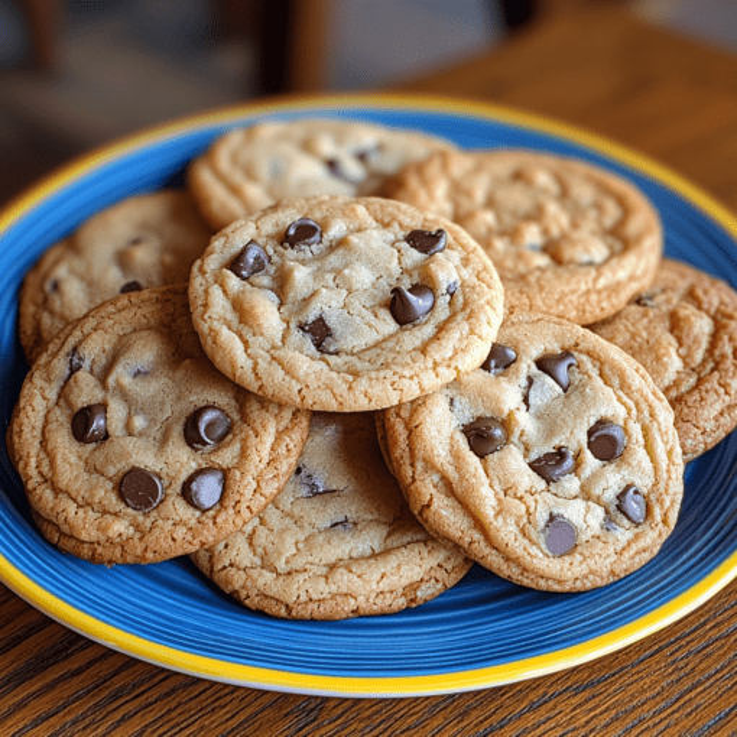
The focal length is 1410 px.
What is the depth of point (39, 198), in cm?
45.3
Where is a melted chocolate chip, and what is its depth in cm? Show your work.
Location: (411, 302)
Opposite edges: (390, 311), (432, 294)
Size in pixels = √((432 − 390)² + (311 − 294)²) = 45 px
Actual size ≈ 1.1 cm
Distance = focal length × actual size / size in pixels = 1410 × 1.1 / 45 = 34.5 cm
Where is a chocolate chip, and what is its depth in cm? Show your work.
Location: (140, 489)
Opposite edges: (125, 476), (158, 505)
Size in pixels = √((158 − 125)² + (505 − 476)²) = 44 px
Actual size ≈ 1.1 cm
Distance = focal length × actual size / size in pixels = 1410 × 1.1 / 44 = 35.3 cm
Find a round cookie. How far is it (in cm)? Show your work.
Location: (346, 304)
Opposite edges: (190, 301), (502, 304)
Size in pixels = √((502 − 190)² + (304 − 301)²) = 312 px
Actual size ≈ 7.9 cm
Distance = focal length × actual size / size in pixels = 1410 × 7.9 / 312 = 35.7 cm
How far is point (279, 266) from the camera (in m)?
0.368
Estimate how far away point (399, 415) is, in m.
0.353
